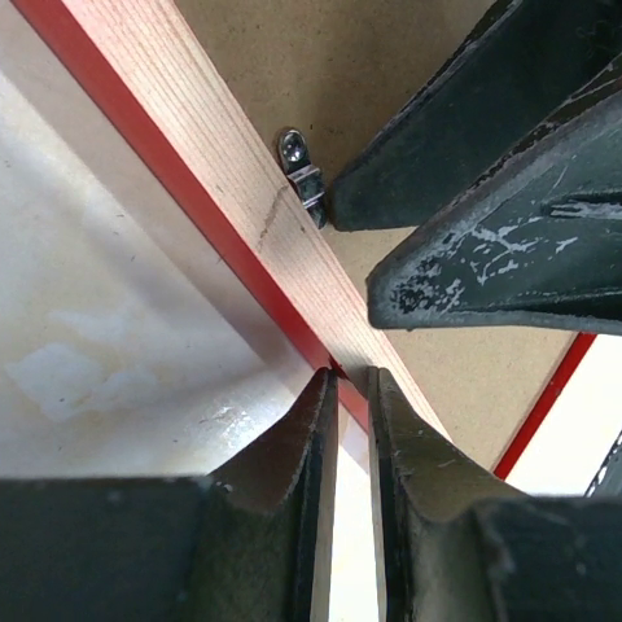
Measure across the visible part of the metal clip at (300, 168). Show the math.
True size ≈ 2.4 cm
Opposite edges: (281, 132), (327, 220)
Apparent size = sqrt((327 - 281)^2 + (220 - 132)^2) = 99 px
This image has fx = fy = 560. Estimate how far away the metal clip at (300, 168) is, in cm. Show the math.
Depth = focal length * true size / apparent size = 560 * 2.4 / 99 = 13.6 cm
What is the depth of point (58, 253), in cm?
10.8
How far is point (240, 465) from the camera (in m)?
0.08
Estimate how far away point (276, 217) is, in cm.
12.1
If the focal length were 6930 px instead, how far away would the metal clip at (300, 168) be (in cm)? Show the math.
Depth = focal length * true size / apparent size = 6930 * 2.4 / 99 = 168.0 cm
